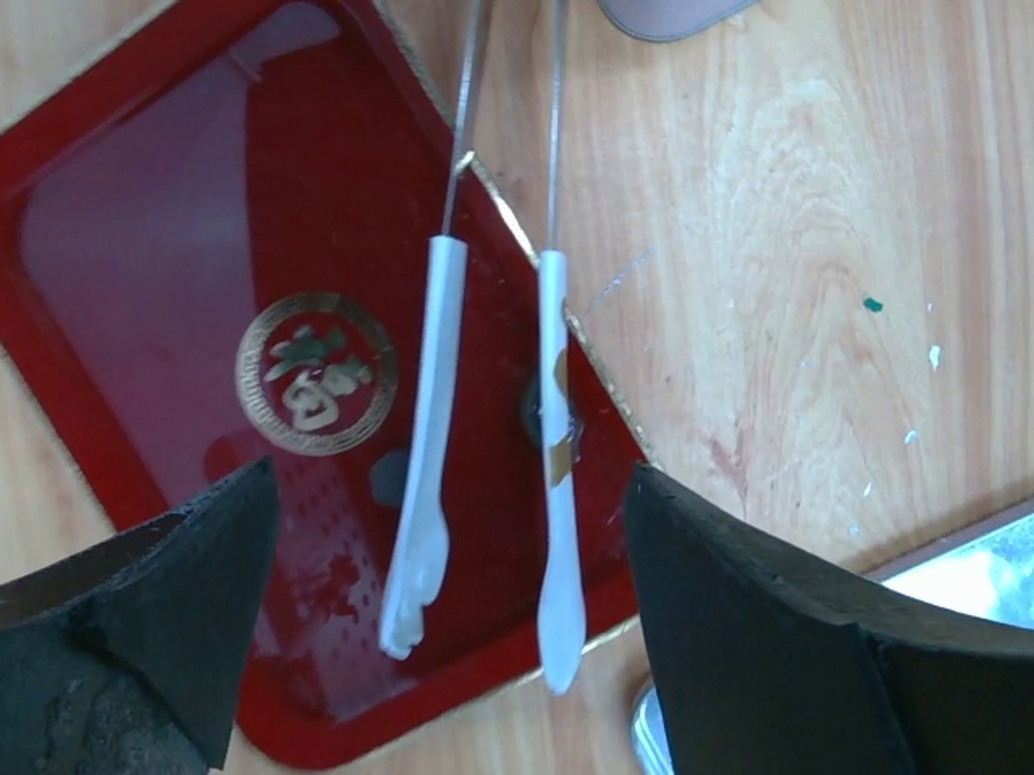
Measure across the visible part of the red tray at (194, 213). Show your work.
True size ≈ 24.2 cm
Edge pixels: (113, 51), (502, 683)
Apparent size = √((502 - 113)² + (683 - 51)²) = 742 px
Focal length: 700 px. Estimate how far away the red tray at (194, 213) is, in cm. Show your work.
Depth = focal length · true size / apparent size = 700 · 24.2 / 742 = 22.8 cm
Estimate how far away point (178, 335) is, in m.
0.243
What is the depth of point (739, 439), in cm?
22.7
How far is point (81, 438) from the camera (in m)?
0.244
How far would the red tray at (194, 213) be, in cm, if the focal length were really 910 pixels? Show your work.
Depth = focal length · true size / apparent size = 910 · 24.2 / 742 = 29.7 cm
